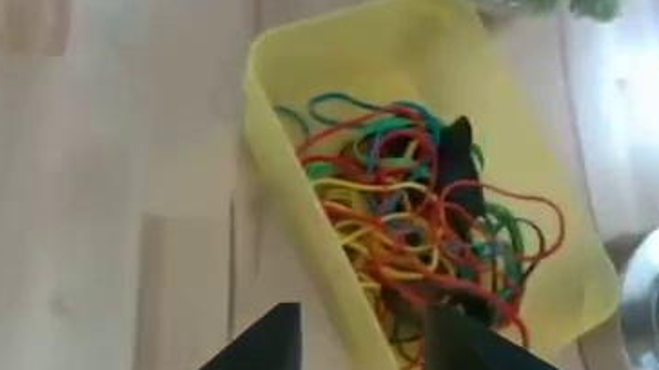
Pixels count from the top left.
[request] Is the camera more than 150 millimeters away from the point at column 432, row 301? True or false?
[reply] True.
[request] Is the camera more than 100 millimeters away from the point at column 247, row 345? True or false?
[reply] False.
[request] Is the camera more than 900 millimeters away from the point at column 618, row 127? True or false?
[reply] False.
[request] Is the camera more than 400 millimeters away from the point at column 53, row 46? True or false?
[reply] False.
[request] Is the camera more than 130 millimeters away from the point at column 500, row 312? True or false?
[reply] True.
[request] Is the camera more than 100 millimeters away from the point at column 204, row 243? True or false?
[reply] True.
